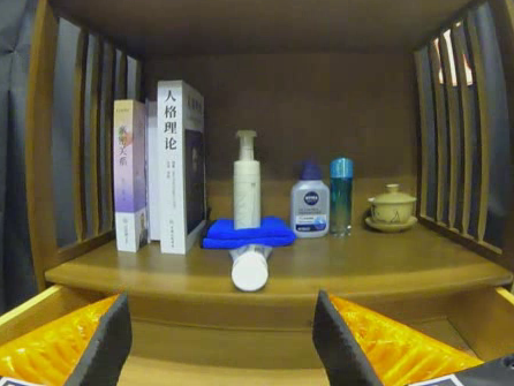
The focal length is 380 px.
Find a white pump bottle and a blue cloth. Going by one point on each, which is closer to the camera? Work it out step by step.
White pump bottle: at (247, 167), depth ≈ 57.6 cm
Blue cloth: at (272, 233), depth ≈ 51.9 cm
Comparison: 51.9 < 57.6
Closer: blue cloth
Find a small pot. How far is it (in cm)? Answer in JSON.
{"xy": [390, 204], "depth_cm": 54.8}
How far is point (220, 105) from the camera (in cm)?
69.1
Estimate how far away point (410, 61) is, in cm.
64.1
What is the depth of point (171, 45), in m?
0.610
